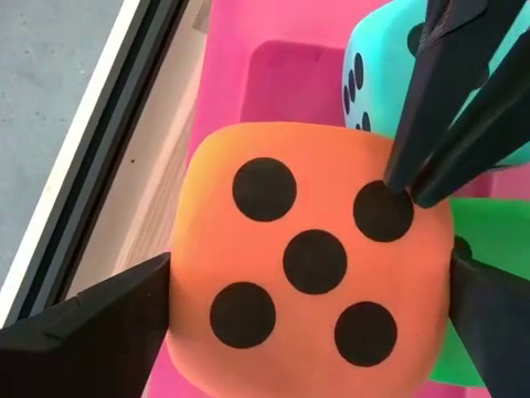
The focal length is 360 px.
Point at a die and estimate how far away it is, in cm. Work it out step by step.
Pixel: (313, 253)
Endpoints: (172, 254), (448, 272)
Span in pixels = sqrt((448 - 172)**2 + (272 - 254)**2) = 277 px
True span ~ 7.5 cm
Distance = focal length * true span / span in pixels = 360 * 7.5 / 277 = 9.7 cm
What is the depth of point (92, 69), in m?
1.092
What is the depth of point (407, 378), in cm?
9.4
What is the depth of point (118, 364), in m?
0.074
